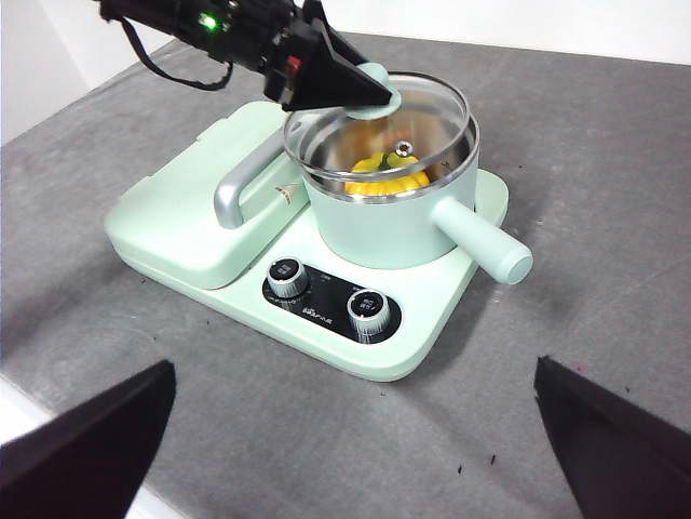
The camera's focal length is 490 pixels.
How far away does the pumpkin at (380,187) sit from the point where this was shot, in millimeters?
approximately 377 millimeters

camera to the spot at (519,350) distance pls
Give it in millimeters.
approximately 421 millimeters

If you stretched a string from the spot at (48,497) straight to the pumpkin at (380,187), how long would it be, in millimeters?
approximately 320 millimeters

Say whether the spot at (637,412) sits closer to the lens than the spot at (270,484) does.
yep

Say how far the spot at (644,26) is from the spot at (473,501). Give it in millimeters.
approximately 662 millimeters

